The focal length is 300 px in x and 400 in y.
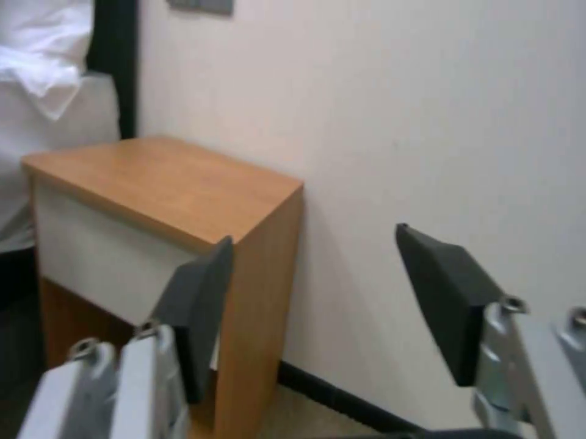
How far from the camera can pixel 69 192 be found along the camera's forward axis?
43.5 centimetres

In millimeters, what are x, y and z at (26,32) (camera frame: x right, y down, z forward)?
(-505, -269, 556)

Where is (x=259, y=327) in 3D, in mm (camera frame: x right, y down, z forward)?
(-65, 151, 563)

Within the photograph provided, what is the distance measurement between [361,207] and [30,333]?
0.75 m

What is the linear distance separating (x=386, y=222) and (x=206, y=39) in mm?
518

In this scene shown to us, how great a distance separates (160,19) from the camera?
0.71m

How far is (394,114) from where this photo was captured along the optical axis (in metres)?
0.60

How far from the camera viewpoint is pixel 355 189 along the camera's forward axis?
25.92 inches

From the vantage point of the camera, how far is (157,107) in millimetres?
766

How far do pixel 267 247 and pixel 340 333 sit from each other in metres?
0.35

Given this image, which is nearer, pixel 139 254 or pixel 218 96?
pixel 139 254

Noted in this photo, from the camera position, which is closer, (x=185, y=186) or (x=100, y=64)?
(x=185, y=186)

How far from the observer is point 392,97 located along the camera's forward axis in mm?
596

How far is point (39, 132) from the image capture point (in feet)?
1.79

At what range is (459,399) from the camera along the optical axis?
0.69 m

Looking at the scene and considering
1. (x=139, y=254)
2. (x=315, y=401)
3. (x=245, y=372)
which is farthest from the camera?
(x=315, y=401)

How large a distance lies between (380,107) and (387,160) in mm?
83

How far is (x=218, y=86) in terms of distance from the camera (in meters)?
0.70

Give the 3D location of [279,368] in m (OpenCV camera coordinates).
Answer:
(-0.039, 0.309, 0.826)

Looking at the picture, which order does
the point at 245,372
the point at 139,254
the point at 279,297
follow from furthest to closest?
the point at 279,297 > the point at 245,372 > the point at 139,254

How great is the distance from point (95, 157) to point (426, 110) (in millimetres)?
630

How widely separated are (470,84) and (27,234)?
0.85 m

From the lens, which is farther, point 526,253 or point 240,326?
point 526,253
